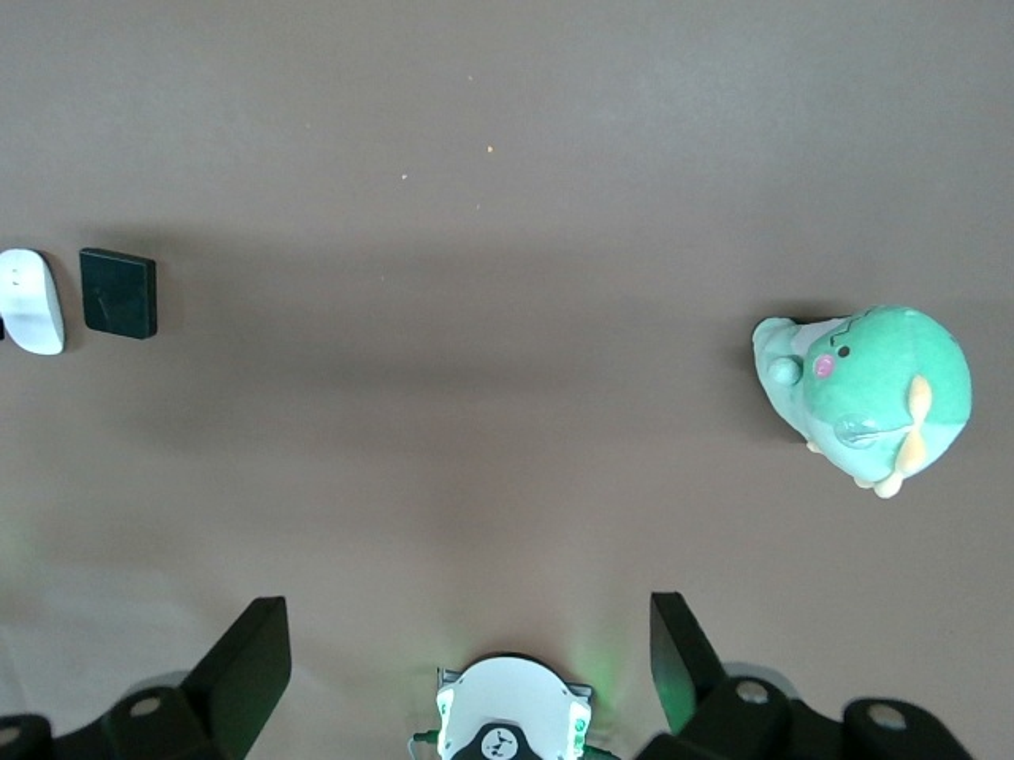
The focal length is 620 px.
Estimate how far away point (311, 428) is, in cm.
65.9
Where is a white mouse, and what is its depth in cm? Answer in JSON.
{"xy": [29, 304], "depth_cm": 63.8}
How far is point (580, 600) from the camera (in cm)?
68.6
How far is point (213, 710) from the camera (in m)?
0.113
